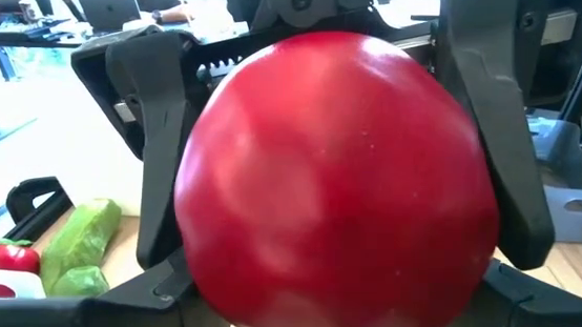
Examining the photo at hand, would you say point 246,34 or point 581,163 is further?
point 581,163

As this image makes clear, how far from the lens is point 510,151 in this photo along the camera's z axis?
7.1 centimetres

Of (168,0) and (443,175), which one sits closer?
(443,175)

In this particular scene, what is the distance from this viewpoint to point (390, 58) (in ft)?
0.21

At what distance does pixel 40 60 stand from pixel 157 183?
13.505 feet

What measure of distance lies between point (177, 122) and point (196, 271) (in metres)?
0.06

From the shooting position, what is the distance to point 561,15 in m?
0.11

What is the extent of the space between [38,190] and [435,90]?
525mm

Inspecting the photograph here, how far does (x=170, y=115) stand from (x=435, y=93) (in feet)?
0.26

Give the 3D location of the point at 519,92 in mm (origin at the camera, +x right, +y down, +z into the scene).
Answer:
(54, -17, 79)

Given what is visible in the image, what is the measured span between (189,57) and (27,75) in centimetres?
423.7

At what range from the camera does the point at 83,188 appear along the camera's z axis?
411 millimetres

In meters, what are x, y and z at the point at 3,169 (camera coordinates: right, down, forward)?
(-1.838, 0.041, 2.181)

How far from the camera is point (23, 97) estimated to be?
10.402 ft

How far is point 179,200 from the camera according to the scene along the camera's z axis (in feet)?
0.23

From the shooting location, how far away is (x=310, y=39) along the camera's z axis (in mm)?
69

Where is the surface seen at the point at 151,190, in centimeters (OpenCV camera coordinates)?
(-3.9, 0.8, 9.5)

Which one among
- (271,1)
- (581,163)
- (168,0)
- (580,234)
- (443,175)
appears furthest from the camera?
(168,0)

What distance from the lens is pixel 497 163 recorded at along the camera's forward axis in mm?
70

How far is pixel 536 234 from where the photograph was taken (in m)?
0.06

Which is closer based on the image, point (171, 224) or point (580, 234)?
point (171, 224)

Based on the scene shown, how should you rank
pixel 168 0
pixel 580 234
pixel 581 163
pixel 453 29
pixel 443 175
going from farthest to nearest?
pixel 168 0
pixel 581 163
pixel 580 234
pixel 453 29
pixel 443 175

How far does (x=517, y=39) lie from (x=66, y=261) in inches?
15.29
